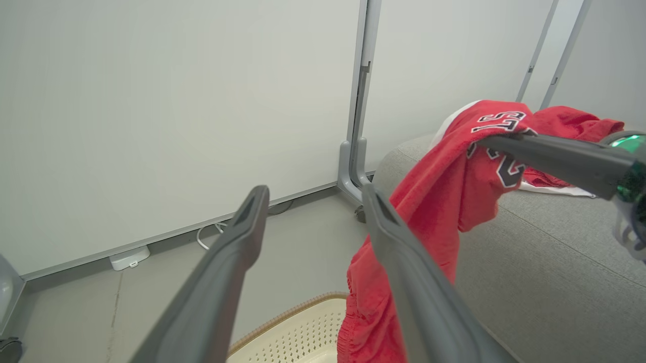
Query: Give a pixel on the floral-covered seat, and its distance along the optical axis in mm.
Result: I don't see a floral-covered seat.
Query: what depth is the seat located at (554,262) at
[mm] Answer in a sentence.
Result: I'd say 338 millimeters.
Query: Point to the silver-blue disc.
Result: This photo doesn't show any silver-blue disc.
